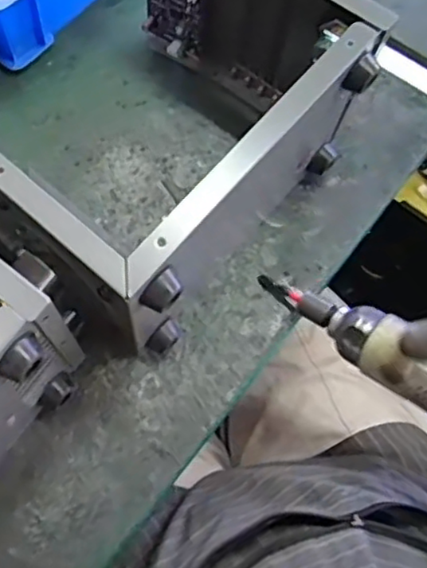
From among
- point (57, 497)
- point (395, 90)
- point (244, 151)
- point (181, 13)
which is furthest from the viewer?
point (395, 90)

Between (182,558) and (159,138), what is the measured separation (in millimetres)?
312

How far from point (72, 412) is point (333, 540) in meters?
0.185

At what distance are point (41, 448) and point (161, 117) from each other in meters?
0.268

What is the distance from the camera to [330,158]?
48.3 cm

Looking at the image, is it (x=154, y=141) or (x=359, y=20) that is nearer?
(x=359, y=20)

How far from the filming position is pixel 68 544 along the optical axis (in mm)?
420

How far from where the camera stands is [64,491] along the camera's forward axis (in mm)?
428

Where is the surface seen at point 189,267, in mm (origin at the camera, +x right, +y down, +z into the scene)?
(-19, -13, 476)

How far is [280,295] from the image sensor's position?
473mm

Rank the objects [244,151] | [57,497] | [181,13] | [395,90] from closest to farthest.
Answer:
[244,151]
[57,497]
[181,13]
[395,90]

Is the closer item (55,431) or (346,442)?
(55,431)

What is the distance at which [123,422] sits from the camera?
44.3 centimetres

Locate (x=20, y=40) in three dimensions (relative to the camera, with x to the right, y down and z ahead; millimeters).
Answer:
(-161, -204, 497)

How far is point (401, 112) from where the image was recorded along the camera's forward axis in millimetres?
524

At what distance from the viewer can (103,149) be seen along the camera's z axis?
500 millimetres

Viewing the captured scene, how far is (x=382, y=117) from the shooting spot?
520 mm

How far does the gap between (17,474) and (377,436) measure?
0.294 m

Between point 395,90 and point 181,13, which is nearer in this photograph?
point 181,13

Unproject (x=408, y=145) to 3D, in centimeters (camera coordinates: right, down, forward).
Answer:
(15.3, -11.1, 51.8)

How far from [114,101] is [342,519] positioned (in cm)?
34.9

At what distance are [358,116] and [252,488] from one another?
0.304 meters

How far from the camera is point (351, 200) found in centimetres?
50.7
